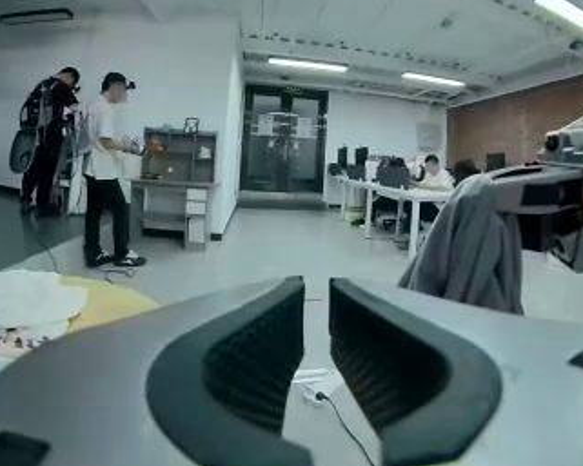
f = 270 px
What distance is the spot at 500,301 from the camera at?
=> Approx. 0.20 meters
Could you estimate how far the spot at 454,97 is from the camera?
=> Approx. 4.43 meters
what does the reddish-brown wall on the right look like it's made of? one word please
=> brick
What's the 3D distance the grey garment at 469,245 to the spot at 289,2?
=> Approx. 3.38 meters
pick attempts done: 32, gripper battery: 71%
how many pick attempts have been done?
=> 32 pick attempts have been done.
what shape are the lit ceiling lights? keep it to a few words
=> long, thin rectangles
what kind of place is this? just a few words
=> an office or workshop room
